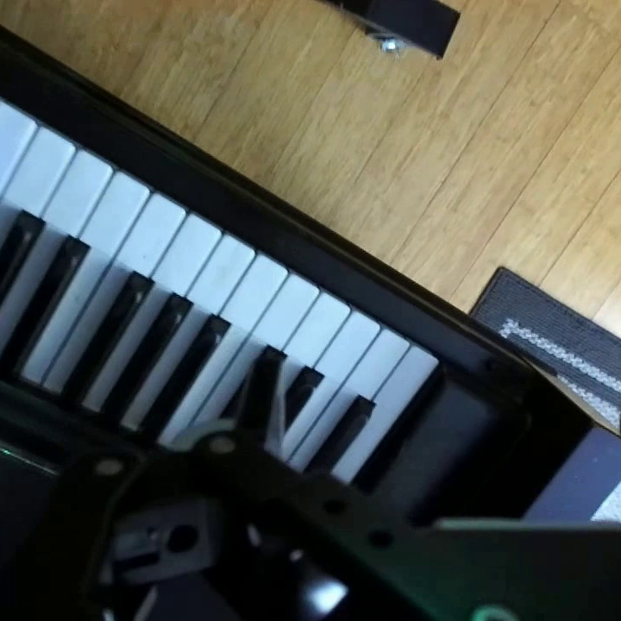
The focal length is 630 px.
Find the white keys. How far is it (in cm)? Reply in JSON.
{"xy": [153, 234], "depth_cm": 37.8}
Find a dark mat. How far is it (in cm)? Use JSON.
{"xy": [560, 336], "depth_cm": 123.5}
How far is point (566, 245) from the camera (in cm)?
122.5
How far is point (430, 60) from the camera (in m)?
1.118
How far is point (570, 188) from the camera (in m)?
1.196
